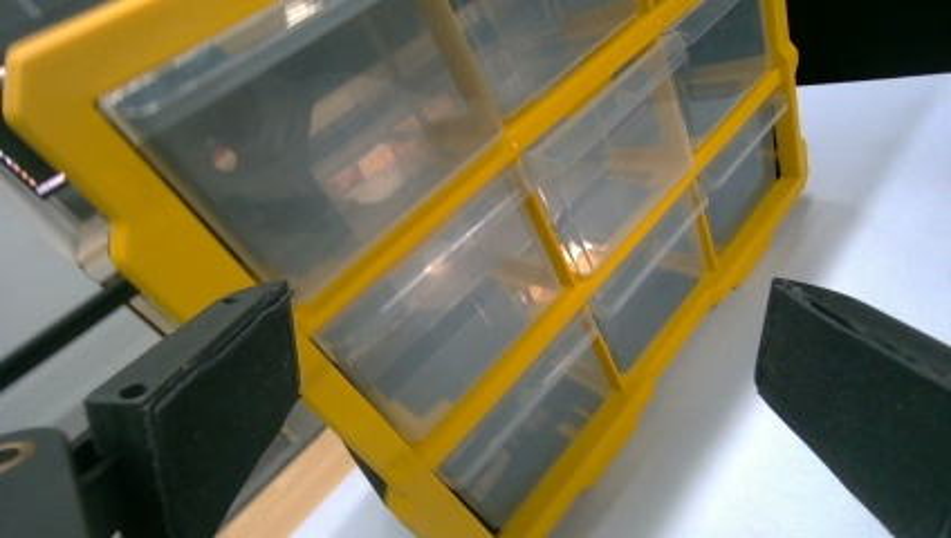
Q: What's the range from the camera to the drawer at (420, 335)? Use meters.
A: ~0.215 m
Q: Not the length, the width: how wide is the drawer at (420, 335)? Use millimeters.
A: ~110 mm
